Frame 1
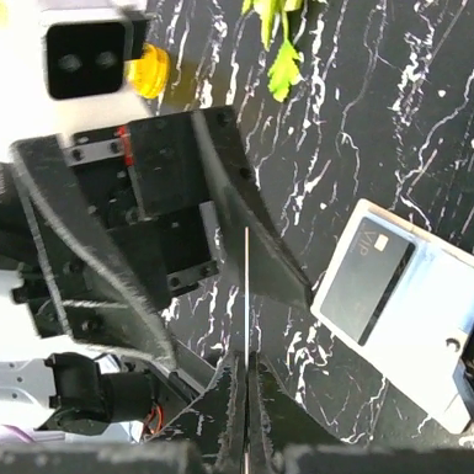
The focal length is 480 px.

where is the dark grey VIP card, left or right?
right
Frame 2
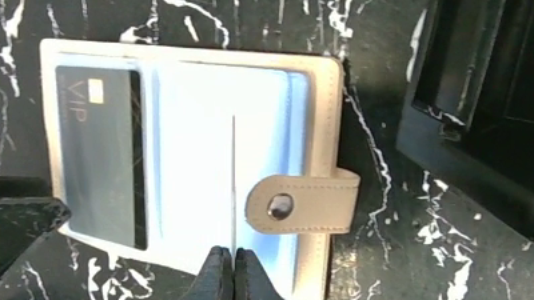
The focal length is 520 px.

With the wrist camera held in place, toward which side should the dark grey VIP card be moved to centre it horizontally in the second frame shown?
right
